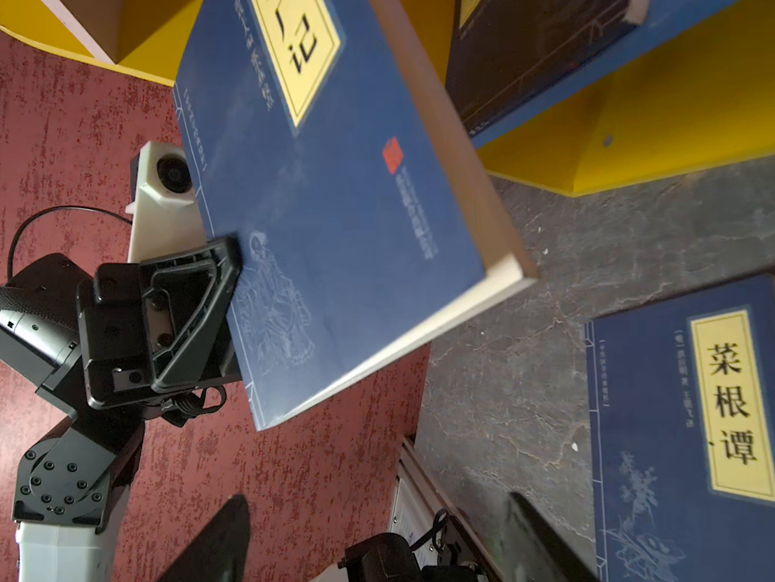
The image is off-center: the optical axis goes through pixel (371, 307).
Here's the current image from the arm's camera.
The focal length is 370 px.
What is the vector from the point where the gripper's fingertips close together to the navy book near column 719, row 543? Camera axes: x right, y down, z forward. Unit: millimetres.
(193, 72, 109)
position of the yellow label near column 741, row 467 wrt camera, x right, y down, z forward, units millimetres?
(199, 81, 198)
